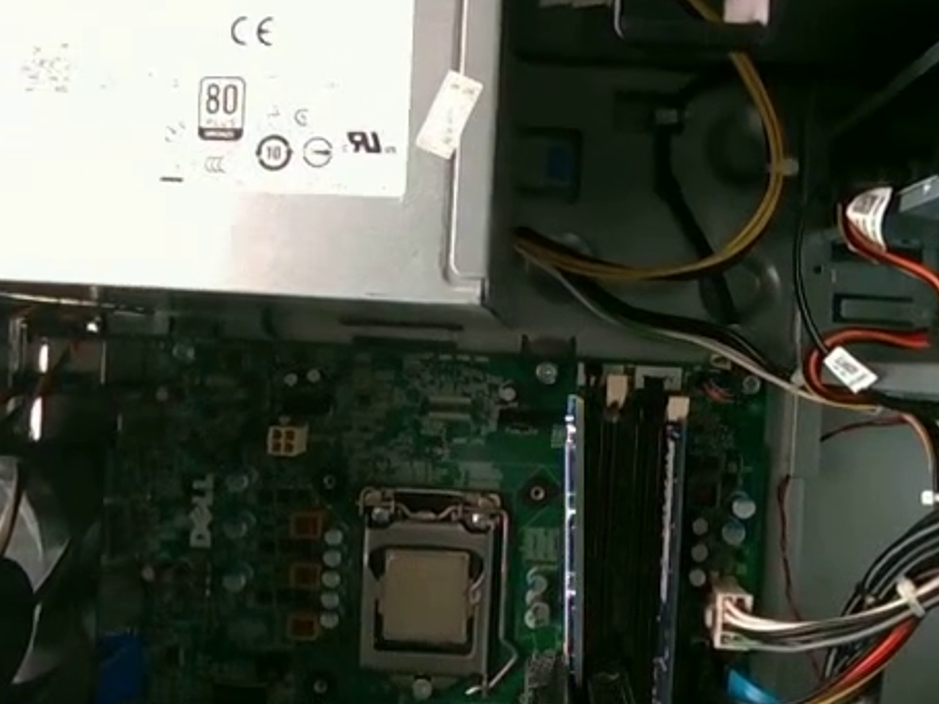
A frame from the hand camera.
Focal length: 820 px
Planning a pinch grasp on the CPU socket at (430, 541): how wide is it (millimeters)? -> 46 millimeters
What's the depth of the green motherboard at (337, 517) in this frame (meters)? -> 0.294 meters
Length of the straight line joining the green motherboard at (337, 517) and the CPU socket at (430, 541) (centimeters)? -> 3.5 centimeters
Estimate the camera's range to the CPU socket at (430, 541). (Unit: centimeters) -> 29.0 centimeters
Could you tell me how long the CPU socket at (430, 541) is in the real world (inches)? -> 2.6 inches
